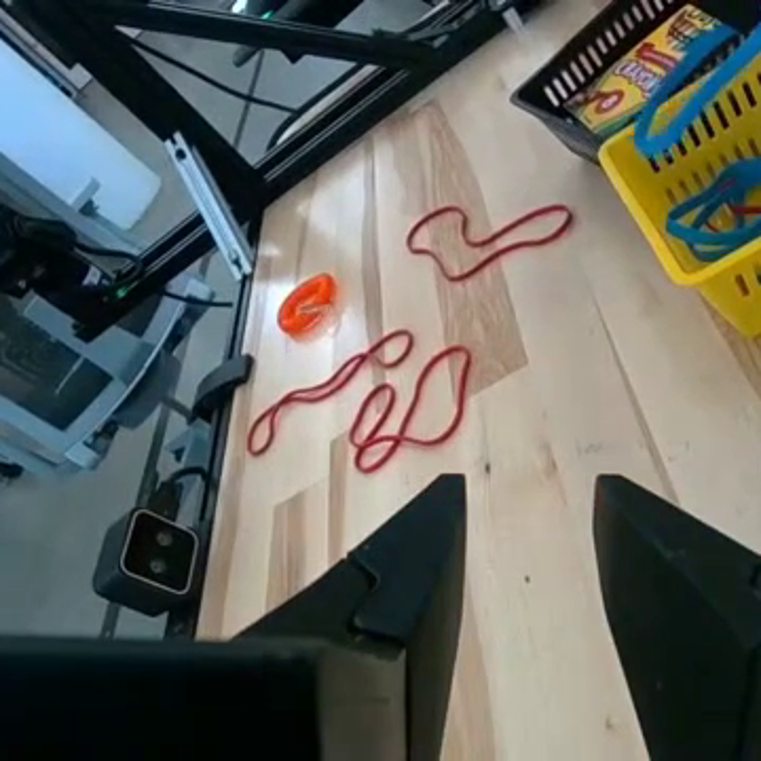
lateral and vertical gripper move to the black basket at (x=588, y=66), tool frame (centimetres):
right: 6.1 and up: 9.0
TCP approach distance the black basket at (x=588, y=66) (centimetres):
35.7
